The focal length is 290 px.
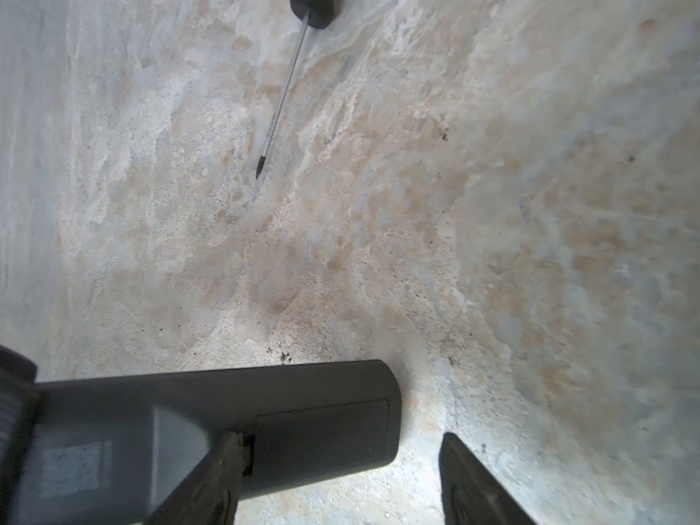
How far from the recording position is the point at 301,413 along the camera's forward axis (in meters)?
0.102

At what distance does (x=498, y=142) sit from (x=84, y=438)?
0.169m

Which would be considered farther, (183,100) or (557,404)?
(183,100)

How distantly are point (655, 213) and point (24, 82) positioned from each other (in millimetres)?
559

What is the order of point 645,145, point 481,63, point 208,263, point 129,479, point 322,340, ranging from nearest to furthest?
point 129,479
point 645,145
point 481,63
point 322,340
point 208,263

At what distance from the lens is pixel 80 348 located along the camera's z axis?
0.263 m

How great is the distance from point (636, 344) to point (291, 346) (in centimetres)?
14.1

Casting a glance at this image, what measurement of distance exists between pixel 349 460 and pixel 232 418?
4.8 centimetres

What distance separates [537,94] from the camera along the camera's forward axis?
0.117m

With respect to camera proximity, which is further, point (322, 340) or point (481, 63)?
point (322, 340)

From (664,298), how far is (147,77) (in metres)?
0.320

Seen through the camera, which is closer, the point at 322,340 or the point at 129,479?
the point at 129,479

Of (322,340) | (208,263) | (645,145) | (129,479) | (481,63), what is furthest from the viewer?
(208,263)

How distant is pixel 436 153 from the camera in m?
0.132

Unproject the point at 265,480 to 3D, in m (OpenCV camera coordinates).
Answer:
(-0.029, 0.070, 0.095)

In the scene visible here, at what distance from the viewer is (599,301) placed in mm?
106

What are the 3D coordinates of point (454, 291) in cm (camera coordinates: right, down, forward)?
(4.3, 1.2, 12.5)

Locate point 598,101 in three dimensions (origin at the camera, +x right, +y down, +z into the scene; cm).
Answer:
(8.4, -5.1, 11.0)

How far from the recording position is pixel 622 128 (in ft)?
0.350

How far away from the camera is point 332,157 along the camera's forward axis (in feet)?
0.504

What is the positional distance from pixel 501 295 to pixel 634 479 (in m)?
0.067

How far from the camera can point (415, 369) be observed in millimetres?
130

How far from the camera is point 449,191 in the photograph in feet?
0.422
